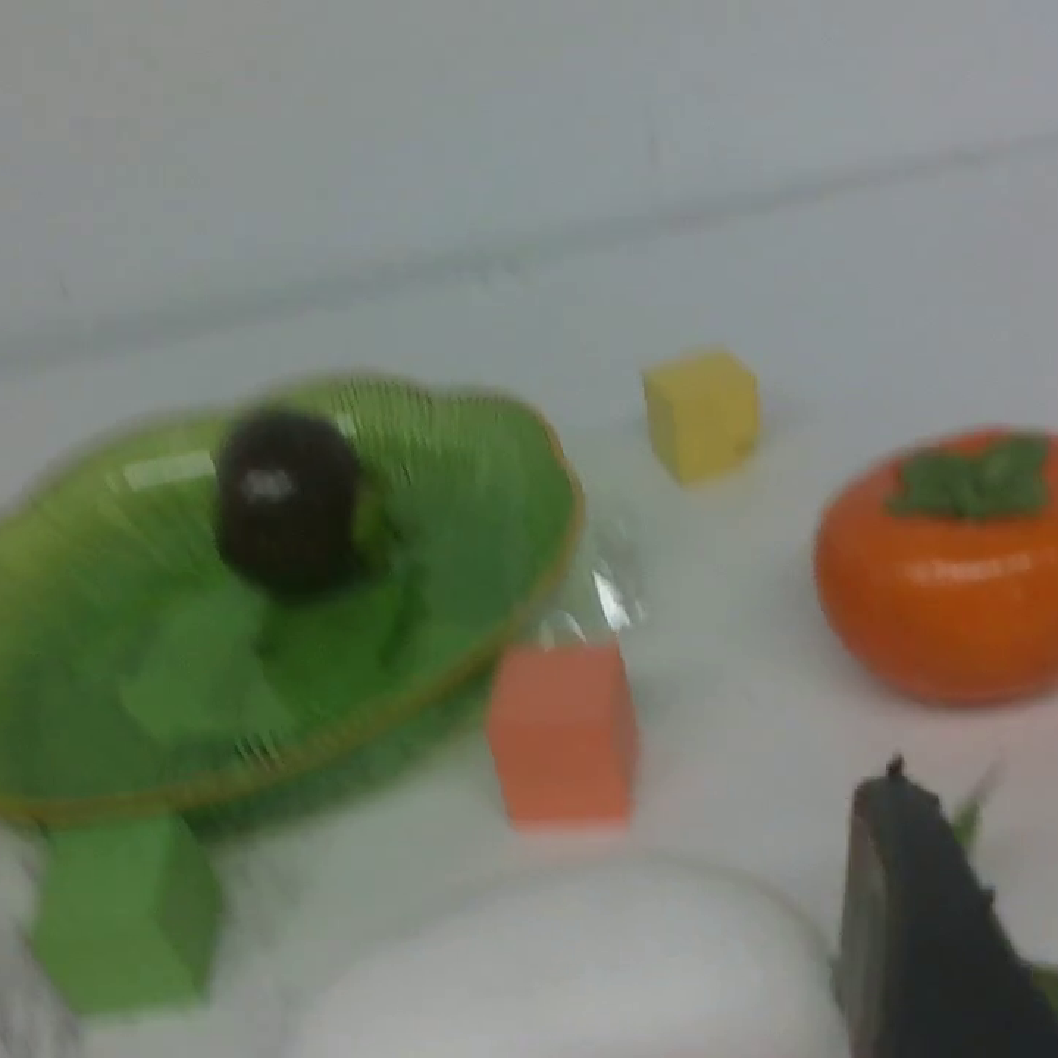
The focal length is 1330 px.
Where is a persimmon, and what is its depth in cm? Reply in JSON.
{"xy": [979, 534], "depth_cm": 35.4}
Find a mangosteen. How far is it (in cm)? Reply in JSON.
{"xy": [299, 504], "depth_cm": 46.9}
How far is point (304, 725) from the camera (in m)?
0.439
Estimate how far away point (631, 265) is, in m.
0.724
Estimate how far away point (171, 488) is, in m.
0.538
